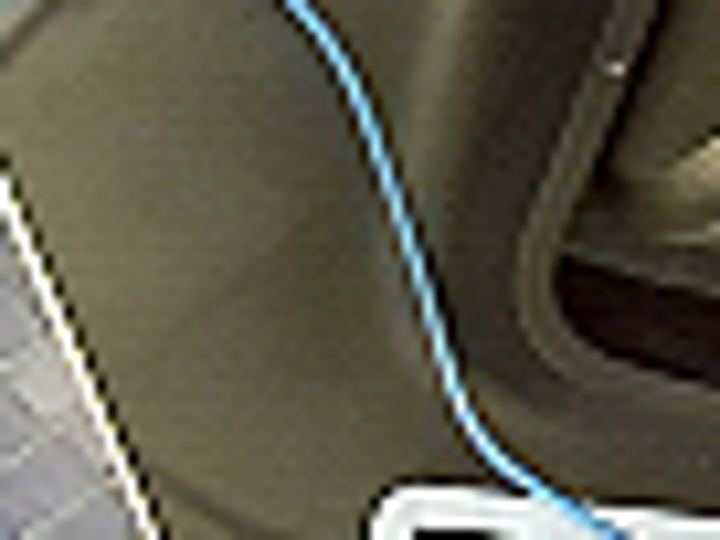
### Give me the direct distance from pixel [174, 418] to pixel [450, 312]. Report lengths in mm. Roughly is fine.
About 77 millimeters

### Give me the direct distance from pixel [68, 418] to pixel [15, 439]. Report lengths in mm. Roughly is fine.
About 36 millimeters

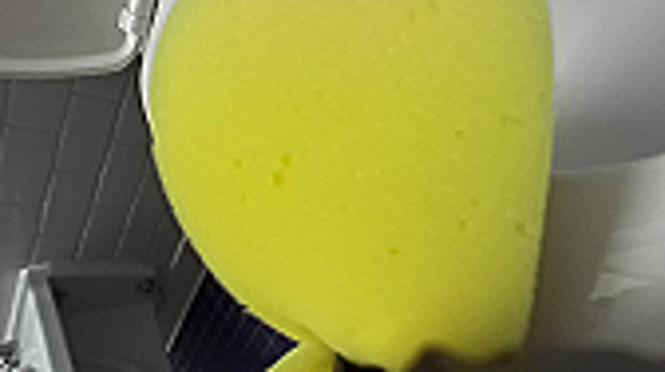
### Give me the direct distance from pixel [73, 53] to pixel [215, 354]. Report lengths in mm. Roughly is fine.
About 874 millimeters

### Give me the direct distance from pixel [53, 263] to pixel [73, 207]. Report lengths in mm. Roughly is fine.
About 148 millimeters

